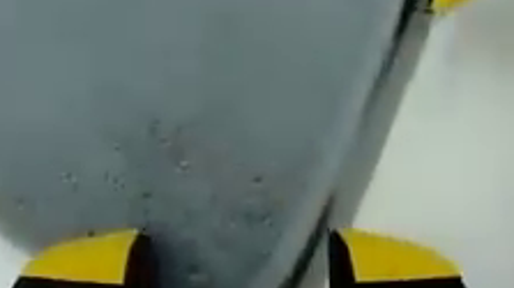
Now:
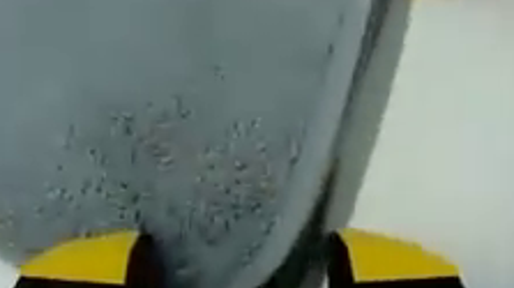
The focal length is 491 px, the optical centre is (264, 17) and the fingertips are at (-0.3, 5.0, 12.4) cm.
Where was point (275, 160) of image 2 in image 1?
[288, 176]
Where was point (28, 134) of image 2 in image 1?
[51, 127]
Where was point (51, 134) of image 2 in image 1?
[68, 129]
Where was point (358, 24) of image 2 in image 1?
[374, 58]
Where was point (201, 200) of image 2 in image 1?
[217, 206]
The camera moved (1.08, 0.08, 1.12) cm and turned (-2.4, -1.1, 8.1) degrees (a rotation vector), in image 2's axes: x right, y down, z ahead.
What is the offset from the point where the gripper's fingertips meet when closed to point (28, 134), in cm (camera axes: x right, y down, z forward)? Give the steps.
In image 1: (51, 127)
Lens distortion: too large to triangulate
Depth by eye ≈ 13.9 cm
Right of the camera ≈ -7.4 cm
Down from the camera ≈ 3.7 cm
Offset = (right, down, depth) − fingertips = (-7.4, 3.7, 13.9) − (-0.3, 5.0, 12.4) = (-7.1, -1.3, 1.5) cm
Between the fingers? no
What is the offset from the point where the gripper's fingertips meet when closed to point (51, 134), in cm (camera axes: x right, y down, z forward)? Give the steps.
In image 1: (68, 129)
Lens distortion: too large to triangulate
Depth by eye ≈ 13.9 cm
Right of the camera ≈ -6.6 cm
Down from the camera ≈ 3.6 cm
Offset = (right, down, depth) − fingertips = (-6.6, 3.6, 13.9) − (-0.3, 5.0, 12.4) = (-6.3, -1.4, 1.5) cm
Between the fingers? no
